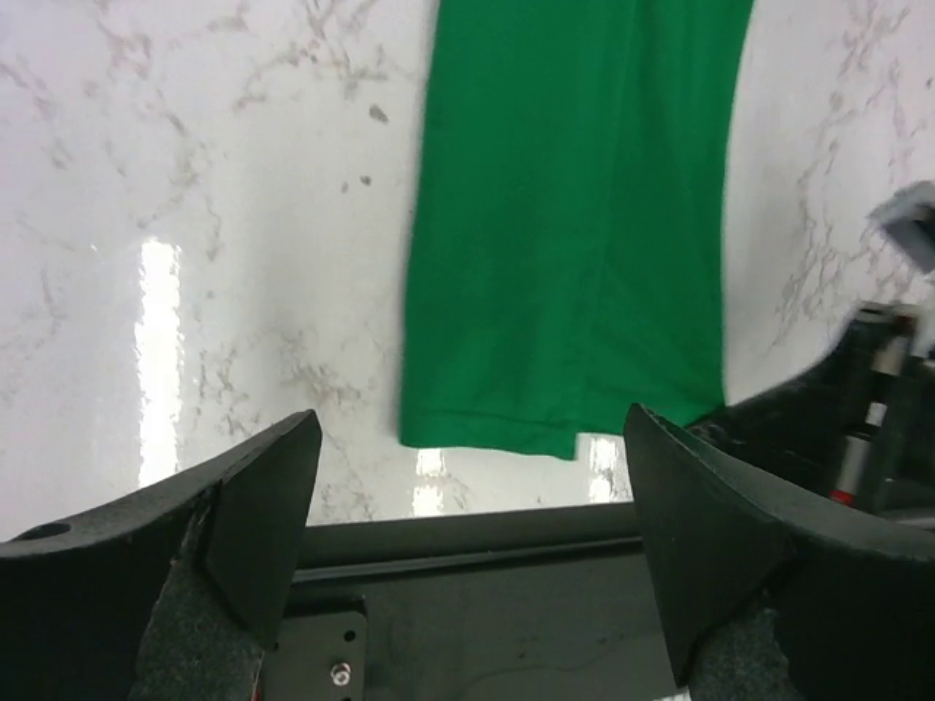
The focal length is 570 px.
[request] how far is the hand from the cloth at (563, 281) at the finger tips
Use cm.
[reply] 19.8
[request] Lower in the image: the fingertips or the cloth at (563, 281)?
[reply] the fingertips
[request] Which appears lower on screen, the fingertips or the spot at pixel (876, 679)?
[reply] the spot at pixel (876, 679)
